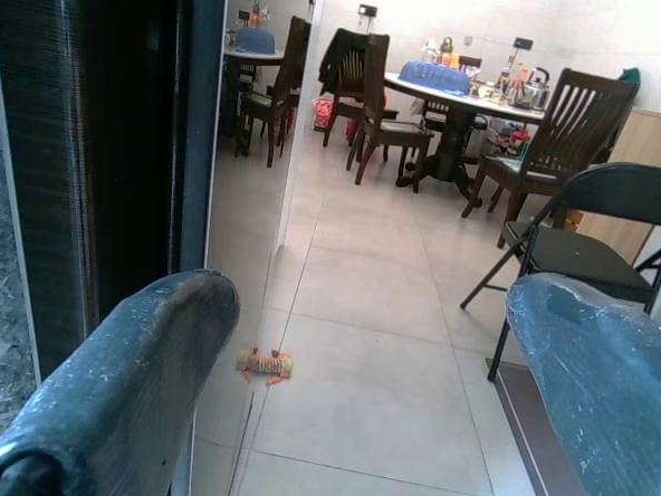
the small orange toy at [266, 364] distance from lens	1.167 m.
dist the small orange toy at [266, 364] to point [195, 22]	1.053 m.
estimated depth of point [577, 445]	0.075 m.
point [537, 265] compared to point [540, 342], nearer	Point [540, 342].
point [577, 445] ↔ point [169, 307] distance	0.071 m.
